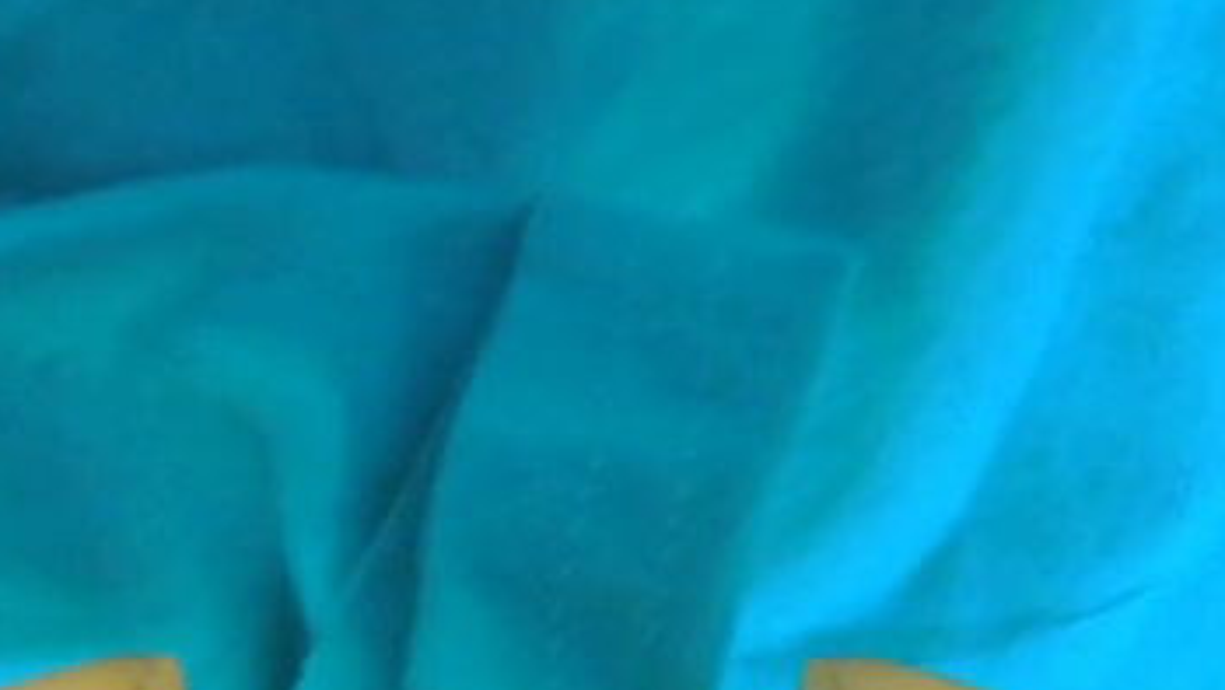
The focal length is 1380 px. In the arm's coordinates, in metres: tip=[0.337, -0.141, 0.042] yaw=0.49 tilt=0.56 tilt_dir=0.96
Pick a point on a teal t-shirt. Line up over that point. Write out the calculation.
Teal t-shirt: pixel (547, 54)
Going straight down, the gripper lands at: (428, 577)
Error right in the picture ≈ 0.020 m
Error up in the picture ≈ 0.036 m
Picture right, in the arm's axes = (cos(yaw), sin(yaw)) = (cos(0.49), sin(0.49)) = (0.882, 0.471)
Picture up, in the arm's axes = (-sin(yaw), cos(yaw)) = (-0.471, 0.882)
Move = error right · picture right + error up · picture up = 0.020 · (0.882, 0.471) + 0.036 · (-0.471, 0.882) = (0.001, 0.041) m
New position = tip + move = (0.337, -0.141) + (0.001, 0.041) = (0.338, -0.100) m
Distance to move = √(0.001² + 0.041²) = 0.041 m
Lined up before moving (within 0.02 m)? 0.041 ≥ 0.02, so no
